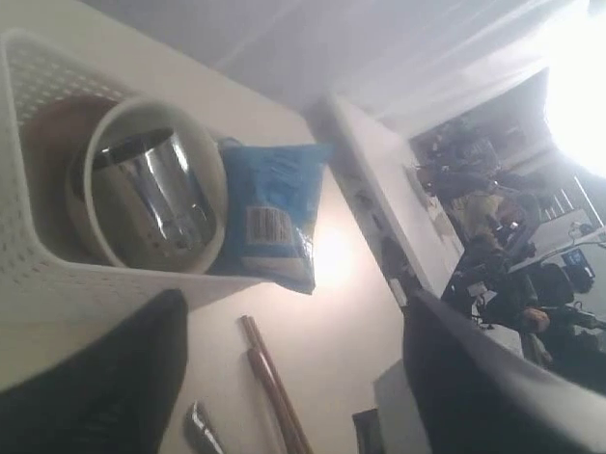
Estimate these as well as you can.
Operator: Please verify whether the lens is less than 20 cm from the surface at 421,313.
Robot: Yes.
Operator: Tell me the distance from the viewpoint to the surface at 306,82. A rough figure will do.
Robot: It's roughly 138 cm from the lens.
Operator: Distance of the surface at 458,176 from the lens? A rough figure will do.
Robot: I'd estimate 257 cm.
